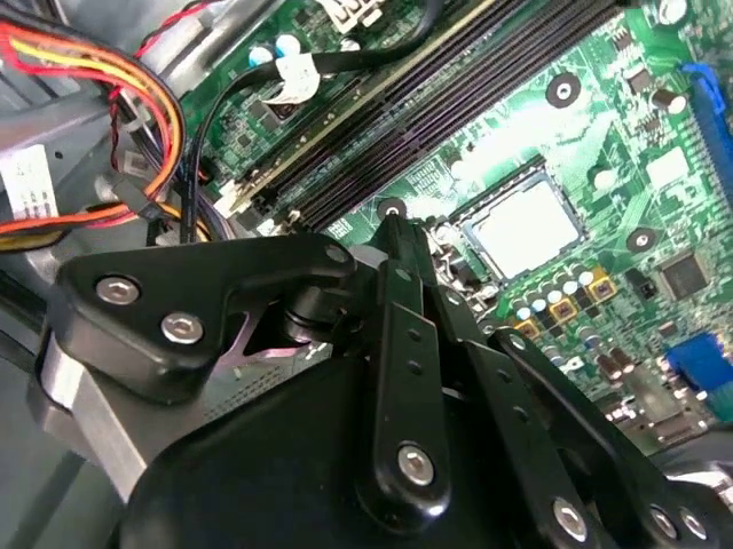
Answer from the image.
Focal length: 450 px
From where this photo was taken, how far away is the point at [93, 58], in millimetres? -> 116 millimetres.
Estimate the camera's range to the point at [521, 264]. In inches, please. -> 7.4 inches.
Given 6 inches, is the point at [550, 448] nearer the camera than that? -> Yes.
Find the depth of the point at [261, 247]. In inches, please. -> 4.0 inches.
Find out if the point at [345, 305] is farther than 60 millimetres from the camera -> Yes.
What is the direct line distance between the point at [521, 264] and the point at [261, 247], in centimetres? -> 12.4 centimetres.
